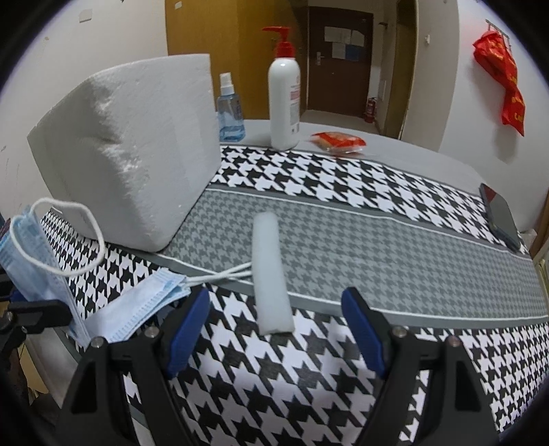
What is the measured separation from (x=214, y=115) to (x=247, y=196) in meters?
0.116

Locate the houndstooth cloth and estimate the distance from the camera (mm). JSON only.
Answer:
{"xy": [308, 363], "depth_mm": 112}

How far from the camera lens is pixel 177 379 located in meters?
0.102

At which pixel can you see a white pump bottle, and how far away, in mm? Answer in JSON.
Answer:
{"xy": [284, 99], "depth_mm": 250}

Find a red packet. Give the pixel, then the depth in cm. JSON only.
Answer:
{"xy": [338, 140], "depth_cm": 29.0}

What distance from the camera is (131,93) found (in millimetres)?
89

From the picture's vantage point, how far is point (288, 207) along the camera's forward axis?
214 mm

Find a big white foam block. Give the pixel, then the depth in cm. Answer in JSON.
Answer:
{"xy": [130, 151], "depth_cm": 10.8}

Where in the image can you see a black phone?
(501,216)

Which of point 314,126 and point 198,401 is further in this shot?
point 314,126

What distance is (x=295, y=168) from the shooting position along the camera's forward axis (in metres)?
0.270

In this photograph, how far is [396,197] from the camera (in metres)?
0.226

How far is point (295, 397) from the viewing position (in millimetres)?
97

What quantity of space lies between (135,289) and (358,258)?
0.179 metres

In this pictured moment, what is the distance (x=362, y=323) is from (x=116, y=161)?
0.171m

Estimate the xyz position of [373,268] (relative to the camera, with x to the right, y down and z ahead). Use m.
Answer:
(0.082, 0.029, 0.160)

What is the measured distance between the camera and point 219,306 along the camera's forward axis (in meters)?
0.142

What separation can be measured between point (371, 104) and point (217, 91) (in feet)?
9.036

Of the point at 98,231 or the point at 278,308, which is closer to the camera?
the point at 278,308

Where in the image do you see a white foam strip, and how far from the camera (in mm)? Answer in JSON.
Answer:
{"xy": [271, 271], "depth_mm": 154}

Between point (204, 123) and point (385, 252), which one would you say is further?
point (204, 123)

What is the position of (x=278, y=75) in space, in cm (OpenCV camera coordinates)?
(0.4, -21.3, 22.5)

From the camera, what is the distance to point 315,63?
261.2 centimetres
